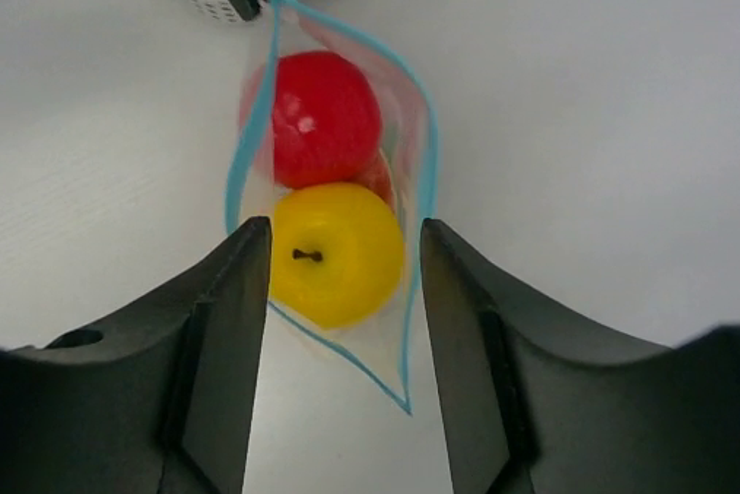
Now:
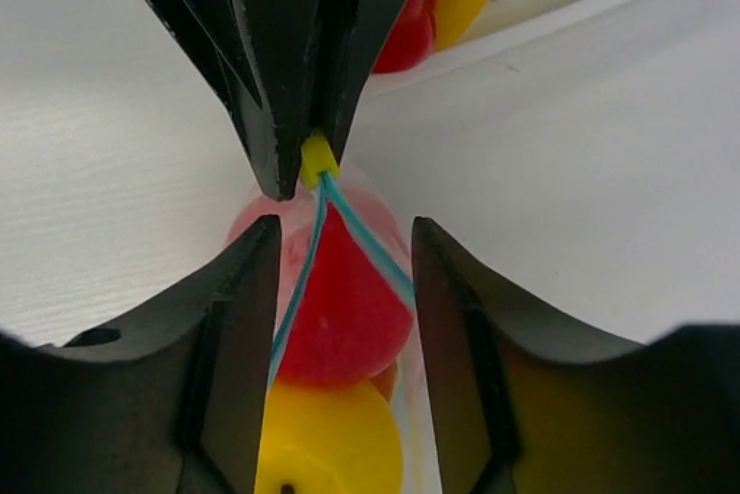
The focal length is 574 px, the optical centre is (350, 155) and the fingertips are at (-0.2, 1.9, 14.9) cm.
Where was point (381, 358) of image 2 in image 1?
[367, 142]
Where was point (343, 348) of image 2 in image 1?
[333, 140]
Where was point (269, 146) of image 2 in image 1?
out of view
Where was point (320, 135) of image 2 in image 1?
out of view
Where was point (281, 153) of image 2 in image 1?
out of view
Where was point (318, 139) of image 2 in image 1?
out of view
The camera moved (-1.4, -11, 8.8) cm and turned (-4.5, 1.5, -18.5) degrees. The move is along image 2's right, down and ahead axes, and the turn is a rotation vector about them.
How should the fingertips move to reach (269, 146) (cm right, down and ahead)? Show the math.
In image 1: out of view, so can't triangulate
Depth by eye ≈ 14.7 cm
Right of the camera = (x - centre x) * depth / focal length = (269 - 350) * 14.7 / 574 = -2.1 cm
Down from the camera = (y - centre y) * depth / focal length = (146 - 155) * 14.7 / 574 = -0.2 cm
From the fingertips = (right, down, depth) - fingertips = (-2.1, -0.2, 14.7) - (-0.2, 1.9, 14.9) = (-1.9, -2.1, -0.2) cm
Between the fingers? no
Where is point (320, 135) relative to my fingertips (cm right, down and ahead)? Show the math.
In image 1: out of view, so can't triangulate
Depth by eye ≈ 14.7 cm
Right of the camera = (x - centre x) * depth / focal length = (320 - 350) * 14.7 / 574 = -0.8 cm
Down from the camera = (y - centre y) * depth / focal length = (135 - 155) * 14.7 / 574 = -0.5 cm
From the fingertips = (right, down, depth) - fingertips = (-0.8, -0.5, 14.7) - (-0.2, 1.9, 14.9) = (-0.6, -2.4, -0.2) cm
Between the fingers? no
